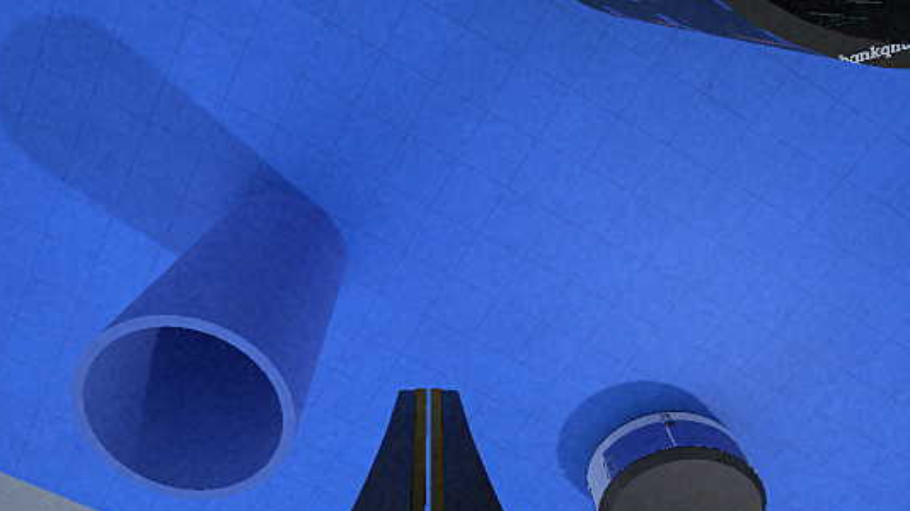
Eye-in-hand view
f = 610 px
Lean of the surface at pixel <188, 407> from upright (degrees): 1°
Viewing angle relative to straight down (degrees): 25°
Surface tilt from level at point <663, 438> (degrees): 90°
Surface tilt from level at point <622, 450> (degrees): 90°
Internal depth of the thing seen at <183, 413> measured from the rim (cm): 11.5 cm
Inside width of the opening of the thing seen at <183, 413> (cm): 6.2 cm
